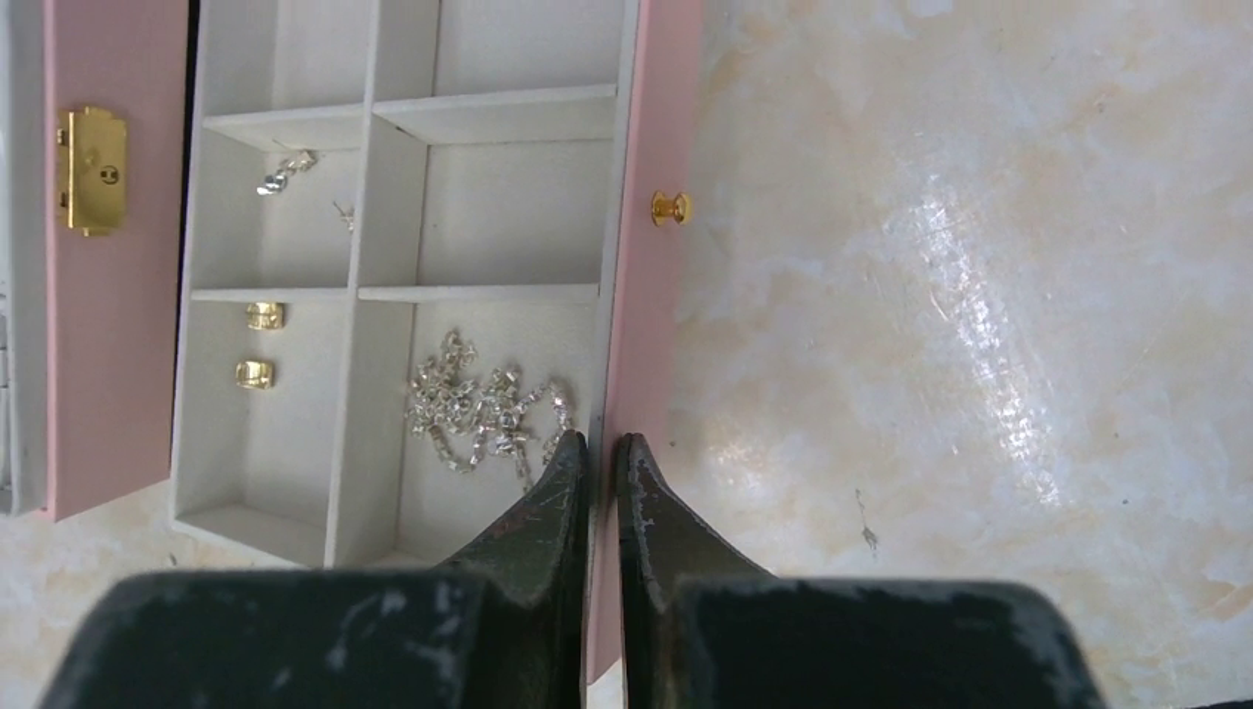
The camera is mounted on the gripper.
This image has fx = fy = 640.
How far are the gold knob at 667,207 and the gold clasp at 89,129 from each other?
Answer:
They're about 0.174 m apart.
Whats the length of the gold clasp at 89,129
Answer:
0.037 m end to end.
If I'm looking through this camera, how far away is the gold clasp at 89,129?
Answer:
Roughly 0.186 m from the viewpoint.
